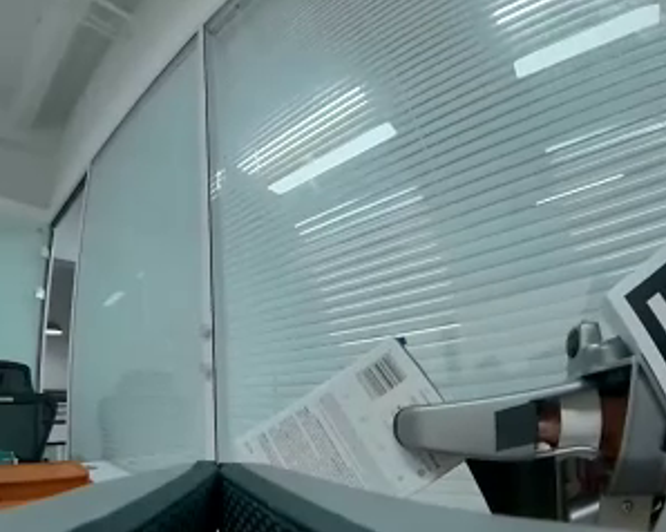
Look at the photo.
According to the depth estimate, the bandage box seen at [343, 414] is 0.21 meters from the camera.
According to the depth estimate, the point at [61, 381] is 1.80 meters from the camera.
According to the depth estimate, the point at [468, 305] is 0.54 meters from the camera.
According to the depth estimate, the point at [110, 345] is 1.07 meters from the camera.
